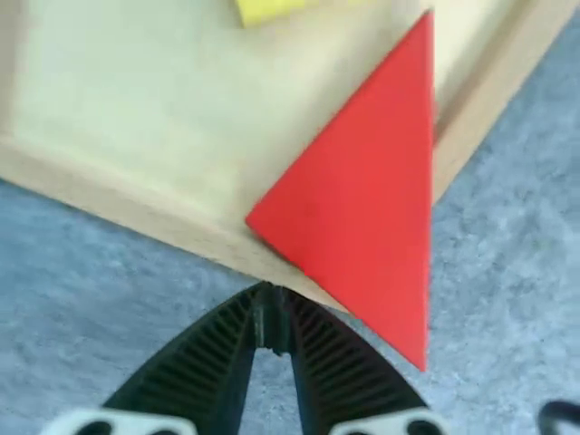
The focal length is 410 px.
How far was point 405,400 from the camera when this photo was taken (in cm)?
8.1

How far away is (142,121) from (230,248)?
4.0 cm

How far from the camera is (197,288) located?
0.132 m

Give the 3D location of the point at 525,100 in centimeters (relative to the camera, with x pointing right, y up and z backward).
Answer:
(5.7, 3.0, -10.4)

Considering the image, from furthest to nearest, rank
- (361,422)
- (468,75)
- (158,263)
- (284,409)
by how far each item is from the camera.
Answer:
(284,409)
(158,263)
(468,75)
(361,422)

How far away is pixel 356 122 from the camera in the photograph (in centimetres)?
9.6

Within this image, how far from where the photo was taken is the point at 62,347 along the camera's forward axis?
0.474 ft

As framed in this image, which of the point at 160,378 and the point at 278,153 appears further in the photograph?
the point at 278,153

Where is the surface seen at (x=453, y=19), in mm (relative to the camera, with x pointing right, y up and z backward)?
(35, 45, -94)

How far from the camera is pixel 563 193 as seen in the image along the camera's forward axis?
11.5cm

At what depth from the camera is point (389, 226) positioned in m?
0.104

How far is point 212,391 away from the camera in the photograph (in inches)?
3.23

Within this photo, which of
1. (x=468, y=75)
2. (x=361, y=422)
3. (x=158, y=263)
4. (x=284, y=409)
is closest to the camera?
(x=361, y=422)

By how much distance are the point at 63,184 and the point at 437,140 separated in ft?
0.315

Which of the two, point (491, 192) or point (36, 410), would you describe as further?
point (36, 410)

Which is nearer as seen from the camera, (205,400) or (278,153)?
(205,400)

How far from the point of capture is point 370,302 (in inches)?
4.45

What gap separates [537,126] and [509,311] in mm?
62

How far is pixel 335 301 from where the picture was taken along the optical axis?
125 mm

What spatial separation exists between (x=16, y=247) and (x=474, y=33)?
14.0 centimetres

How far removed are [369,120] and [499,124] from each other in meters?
0.037

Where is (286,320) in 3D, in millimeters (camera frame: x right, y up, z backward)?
(-3, -27, -109)

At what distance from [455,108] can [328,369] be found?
0.068 m
